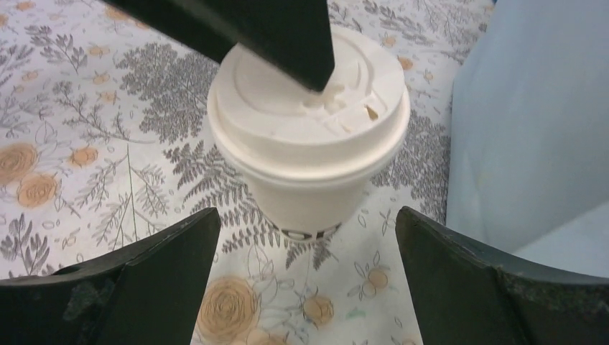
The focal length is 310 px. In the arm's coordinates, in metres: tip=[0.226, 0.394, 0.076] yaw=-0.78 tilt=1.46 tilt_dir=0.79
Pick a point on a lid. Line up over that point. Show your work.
Lid: pixel (299, 133)
Where the gripper would land: (305, 214)
Gap right in the image ≈ -0.003 m
Gap up in the image ≈ 0.007 m
Image right, in the arm's axes = (cos(yaw), sin(yaw)) = (cos(-0.78), sin(-0.78)) = (0.711, -0.703)
Image up, in the arm's axes = (-sin(yaw), cos(yaw)) = (0.703, 0.711)
Move = gap right × image right + gap up × image up = -0.003 × (0.711, -0.703) + 0.007 × (0.703, 0.711) = (0.003, 0.007) m
Goal = tip + move = (0.226, 0.394) + (0.003, 0.007) = (0.229, 0.401) m
Length of the move = √(0.003² + 0.007²) = 0.008 m
Lined up before moving (within 0.02 m)? 0.008 < 0.02, so yes
